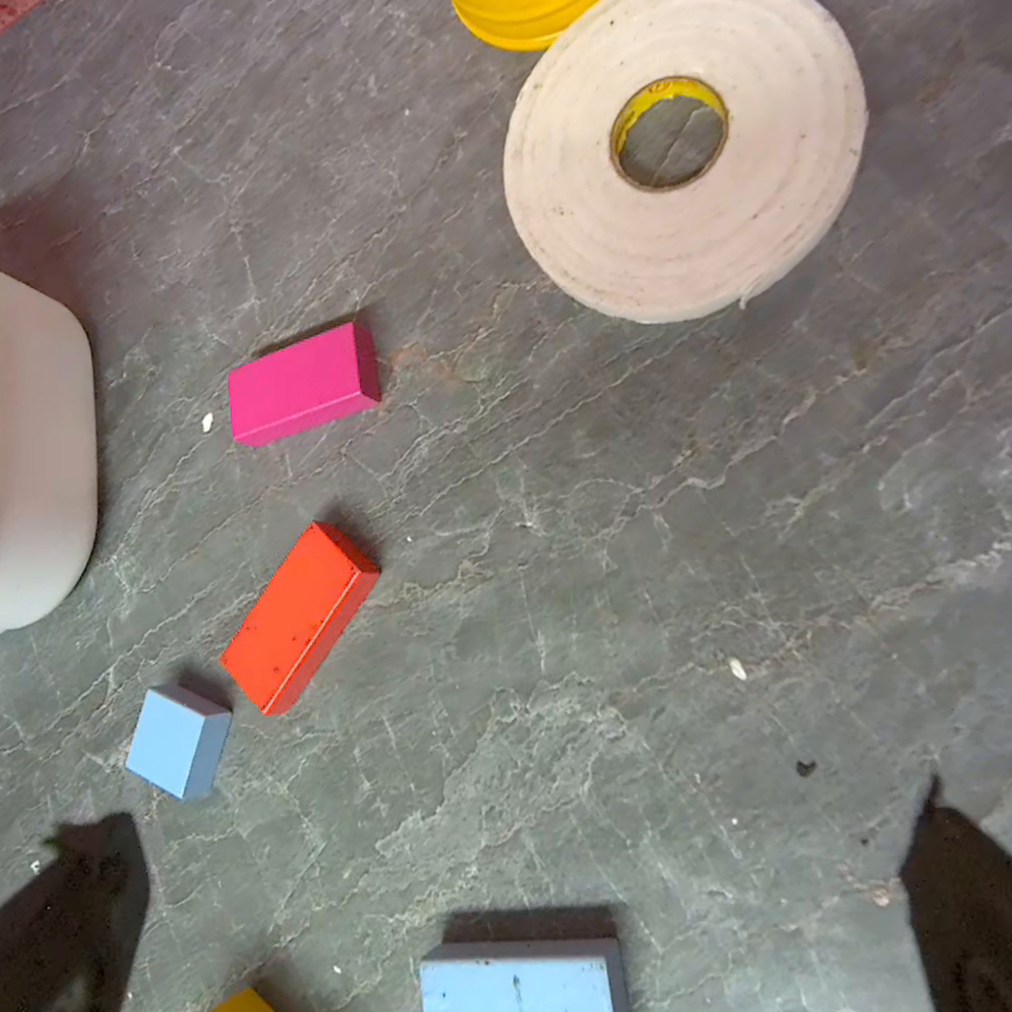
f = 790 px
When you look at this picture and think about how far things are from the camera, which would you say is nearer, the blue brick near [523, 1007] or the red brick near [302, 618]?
The blue brick is the nearer one.
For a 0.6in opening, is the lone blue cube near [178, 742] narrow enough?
No
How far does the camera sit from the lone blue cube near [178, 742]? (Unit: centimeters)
Roughly 28.9cm from the viewpoint.
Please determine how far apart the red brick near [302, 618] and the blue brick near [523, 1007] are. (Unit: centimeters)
Somewhere around 13.3cm.
